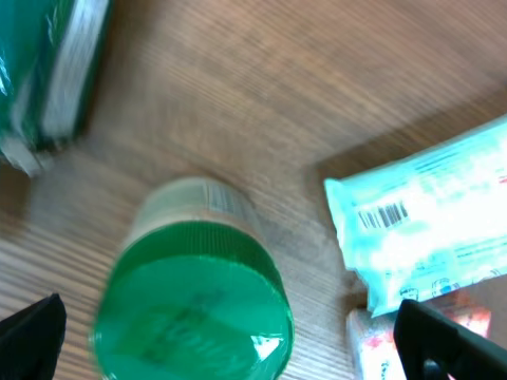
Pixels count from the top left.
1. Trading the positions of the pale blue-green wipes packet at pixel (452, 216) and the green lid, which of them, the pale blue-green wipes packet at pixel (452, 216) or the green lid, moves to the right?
the green lid
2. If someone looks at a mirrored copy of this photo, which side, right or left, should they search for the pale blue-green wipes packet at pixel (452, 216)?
left
